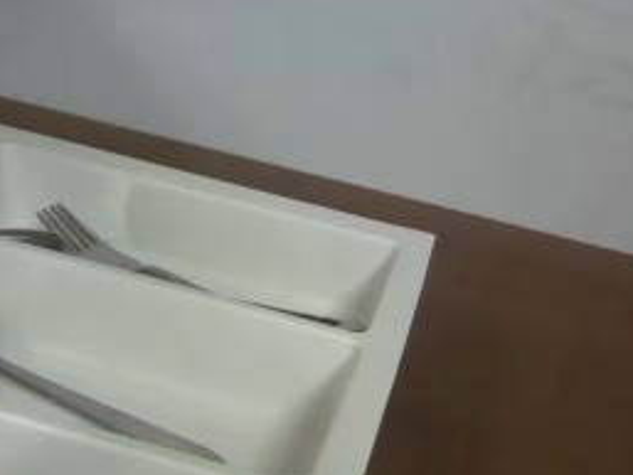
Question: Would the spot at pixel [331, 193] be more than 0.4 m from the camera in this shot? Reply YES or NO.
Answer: YES

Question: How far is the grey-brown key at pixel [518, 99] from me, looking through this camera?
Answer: Not visible

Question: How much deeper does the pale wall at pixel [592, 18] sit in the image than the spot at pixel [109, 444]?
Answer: 0.268 m

